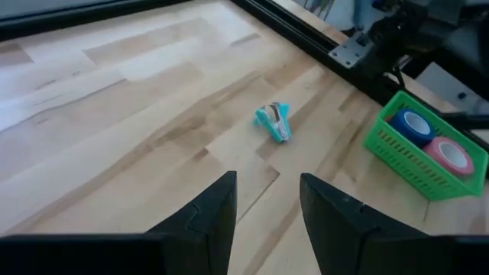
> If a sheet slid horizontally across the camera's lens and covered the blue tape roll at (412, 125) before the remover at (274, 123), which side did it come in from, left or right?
Right.
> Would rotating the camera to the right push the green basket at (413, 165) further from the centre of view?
No.
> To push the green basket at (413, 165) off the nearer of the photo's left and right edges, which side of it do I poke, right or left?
Left.
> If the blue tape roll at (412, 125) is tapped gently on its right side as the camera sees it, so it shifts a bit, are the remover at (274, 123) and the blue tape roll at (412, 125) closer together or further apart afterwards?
Closer together.
